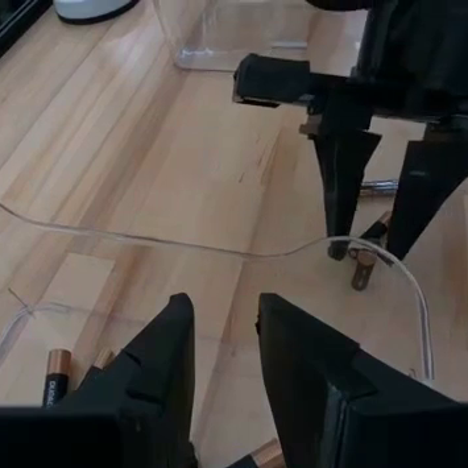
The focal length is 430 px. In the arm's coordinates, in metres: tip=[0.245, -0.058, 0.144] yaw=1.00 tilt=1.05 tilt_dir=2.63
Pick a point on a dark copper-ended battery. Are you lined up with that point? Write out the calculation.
Dark copper-ended battery: pixel (58, 373)
Where the gripper would land if lowered vertically: (230, 459)
Offset right in the picture: about -0.100 m
Offset up in the picture: about 0.048 m
Picture right, in the arm's axes = (cos(yaw), sin(yaw)) = (cos(1.00), sin(1.00)) = (0.540, 0.841)
Picture up, in the arm's axes = (-sin(yaw), cos(yaw)) = (-0.841, 0.540)
Move = offset right * picture right + offset up * picture up = -0.100 * (0.540, 0.841) + 0.048 * (-0.841, 0.540) = (-0.094, -0.058) m
Goal = tip + move = (0.245, -0.058) + (-0.094, -0.058) = (0.151, -0.116) m
Length of the move = sqrt((-0.094)^2 + (-0.058)^2) = 0.110 m
Lined up (within 0.02 m)? 0.110 >= 0.02, so no
